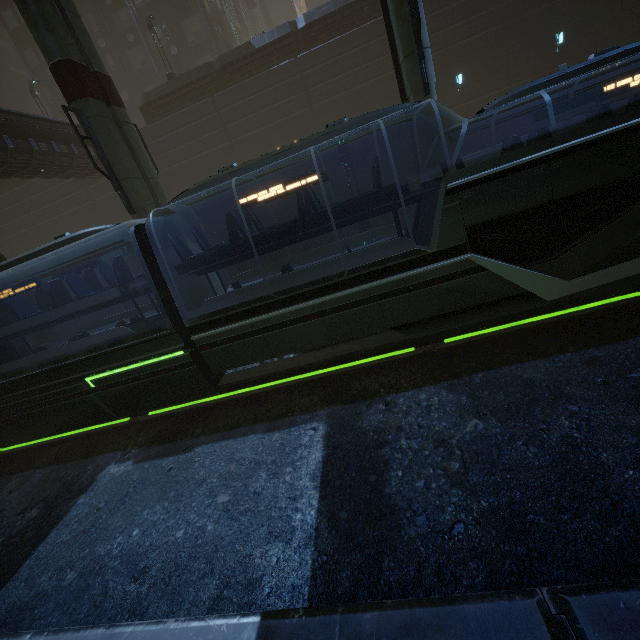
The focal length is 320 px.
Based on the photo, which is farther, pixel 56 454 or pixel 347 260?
pixel 56 454

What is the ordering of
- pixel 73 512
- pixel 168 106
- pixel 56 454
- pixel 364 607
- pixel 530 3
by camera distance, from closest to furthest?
1. pixel 364 607
2. pixel 73 512
3. pixel 56 454
4. pixel 530 3
5. pixel 168 106

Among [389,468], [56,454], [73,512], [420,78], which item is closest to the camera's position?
[389,468]

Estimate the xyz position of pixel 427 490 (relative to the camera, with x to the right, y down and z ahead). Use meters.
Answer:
(1.83, 2.90, 5.43)

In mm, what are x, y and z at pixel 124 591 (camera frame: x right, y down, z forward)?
(-3429, 4763, 5613)

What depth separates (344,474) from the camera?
6.30 meters

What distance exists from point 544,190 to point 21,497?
15505 mm

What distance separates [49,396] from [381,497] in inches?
385

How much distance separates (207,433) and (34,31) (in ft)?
43.5

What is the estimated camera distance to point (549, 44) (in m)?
18.9

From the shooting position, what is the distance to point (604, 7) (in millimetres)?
18031

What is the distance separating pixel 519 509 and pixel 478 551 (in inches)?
35.5

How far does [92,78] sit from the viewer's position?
10.8m

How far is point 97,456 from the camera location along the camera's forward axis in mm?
10086

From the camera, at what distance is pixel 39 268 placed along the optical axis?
2792 cm

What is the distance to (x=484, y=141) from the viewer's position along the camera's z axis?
20.9 meters

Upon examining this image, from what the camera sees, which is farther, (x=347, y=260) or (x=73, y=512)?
(x=73, y=512)

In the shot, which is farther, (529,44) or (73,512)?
(529,44)

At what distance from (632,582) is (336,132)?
320 inches

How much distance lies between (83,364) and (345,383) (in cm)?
727

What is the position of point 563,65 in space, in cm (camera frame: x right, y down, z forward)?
(1200, -1254, 1577)

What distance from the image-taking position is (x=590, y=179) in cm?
594

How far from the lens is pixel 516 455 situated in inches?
215
